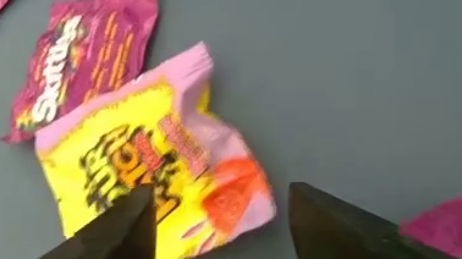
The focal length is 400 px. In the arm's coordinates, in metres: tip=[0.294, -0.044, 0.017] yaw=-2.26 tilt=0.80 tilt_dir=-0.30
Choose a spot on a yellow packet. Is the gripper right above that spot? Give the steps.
Yellow packet: at (149, 172)
Where the gripper would land: (236, 217)
Gap right in the picture: about -0.030 m
Gap up in the picture: about 0.017 m
Picture right, in the arm's axes = (cos(yaw), sin(yaw)) = (cos(-2.26), sin(-2.26)) = (-0.636, -0.772)
Picture up, in the arm's axes = (-sin(yaw), cos(yaw)) = (0.772, -0.636)
Move = gap right * picture right + gap up * picture up = -0.030 * (-0.636, -0.772) + 0.017 * (0.772, -0.636) = (0.032, 0.012) m
Target = tip + move = (0.294, -0.044) + (0.032, 0.012) = (0.326, -0.032) m
Length of the move = sqrt(0.032^2 + 0.012^2) = 0.034 m
Lined up (within 0.02 m)? 0.034 >= 0.02, so no
